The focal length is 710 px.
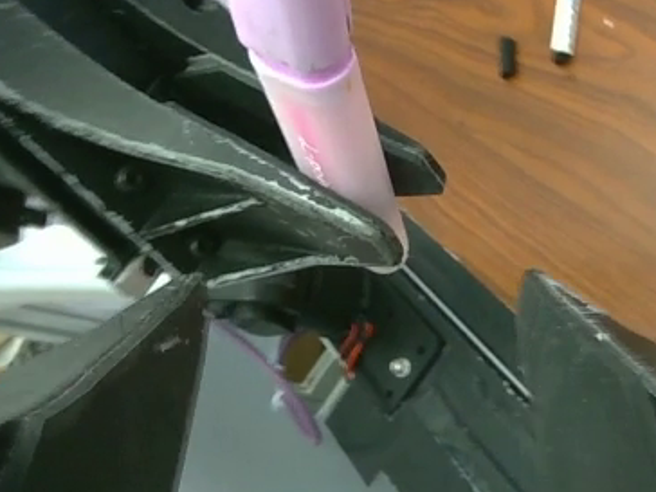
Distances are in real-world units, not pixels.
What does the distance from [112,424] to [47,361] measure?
12 millimetres

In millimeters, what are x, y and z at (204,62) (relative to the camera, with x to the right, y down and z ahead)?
(-32, -48, 186)

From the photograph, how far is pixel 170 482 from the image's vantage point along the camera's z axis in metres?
0.130

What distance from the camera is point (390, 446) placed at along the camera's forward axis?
503 millimetres

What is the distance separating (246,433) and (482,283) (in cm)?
25.9

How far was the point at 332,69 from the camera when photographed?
0.430ft

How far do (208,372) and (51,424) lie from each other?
0.616 metres

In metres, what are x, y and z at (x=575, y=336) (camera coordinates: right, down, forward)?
(0.038, 0.014, 0.109)

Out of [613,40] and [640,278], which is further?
[613,40]

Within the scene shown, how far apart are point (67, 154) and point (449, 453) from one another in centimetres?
35.4

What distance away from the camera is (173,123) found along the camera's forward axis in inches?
6.74

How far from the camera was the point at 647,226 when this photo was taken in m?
0.410

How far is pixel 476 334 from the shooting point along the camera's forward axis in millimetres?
483

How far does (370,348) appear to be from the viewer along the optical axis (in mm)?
536

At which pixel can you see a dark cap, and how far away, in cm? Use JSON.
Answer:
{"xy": [507, 54], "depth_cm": 51.0}

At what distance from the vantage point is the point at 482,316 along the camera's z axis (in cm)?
48.2

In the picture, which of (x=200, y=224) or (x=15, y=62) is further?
(x=200, y=224)

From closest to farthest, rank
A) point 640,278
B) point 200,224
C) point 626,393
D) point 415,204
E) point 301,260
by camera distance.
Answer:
point 626,393, point 301,260, point 200,224, point 640,278, point 415,204
